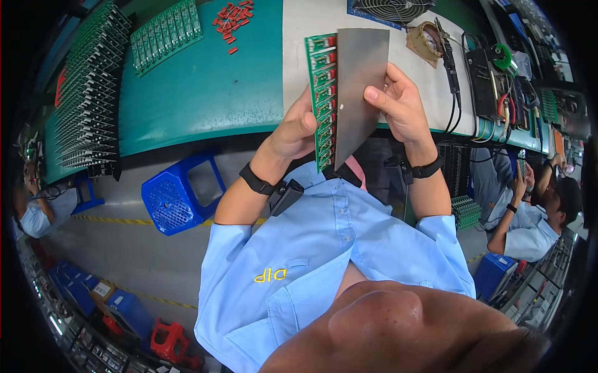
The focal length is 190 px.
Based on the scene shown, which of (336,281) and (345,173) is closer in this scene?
(336,281)

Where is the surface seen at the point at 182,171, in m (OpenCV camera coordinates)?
(-0.476, -0.049, 0.639)

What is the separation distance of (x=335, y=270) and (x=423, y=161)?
0.218 m

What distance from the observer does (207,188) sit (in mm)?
1088

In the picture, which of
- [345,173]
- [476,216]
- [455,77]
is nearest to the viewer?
[455,77]

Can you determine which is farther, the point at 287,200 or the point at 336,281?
the point at 287,200

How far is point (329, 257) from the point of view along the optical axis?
266 millimetres

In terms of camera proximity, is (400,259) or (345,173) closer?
(400,259)

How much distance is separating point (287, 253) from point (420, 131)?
0.261 metres

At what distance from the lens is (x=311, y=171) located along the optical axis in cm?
50.1

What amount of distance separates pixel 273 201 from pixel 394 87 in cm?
26.5

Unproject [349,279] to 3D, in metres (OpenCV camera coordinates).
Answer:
(0.059, 0.126, 0.225)

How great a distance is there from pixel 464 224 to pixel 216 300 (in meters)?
0.884

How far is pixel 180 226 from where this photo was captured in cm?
65.1

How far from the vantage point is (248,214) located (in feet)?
1.105

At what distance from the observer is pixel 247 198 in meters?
0.327

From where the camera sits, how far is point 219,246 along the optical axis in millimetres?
287

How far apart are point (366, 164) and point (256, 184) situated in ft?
1.062

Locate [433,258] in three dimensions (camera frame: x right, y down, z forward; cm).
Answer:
(20.5, 11.8, 23.6)

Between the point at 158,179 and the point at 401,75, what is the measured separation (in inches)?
32.57

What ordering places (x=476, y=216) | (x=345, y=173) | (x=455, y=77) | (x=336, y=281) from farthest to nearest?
(x=476, y=216) > (x=345, y=173) > (x=455, y=77) > (x=336, y=281)

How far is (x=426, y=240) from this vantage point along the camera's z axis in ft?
0.902

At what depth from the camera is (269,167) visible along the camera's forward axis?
291mm
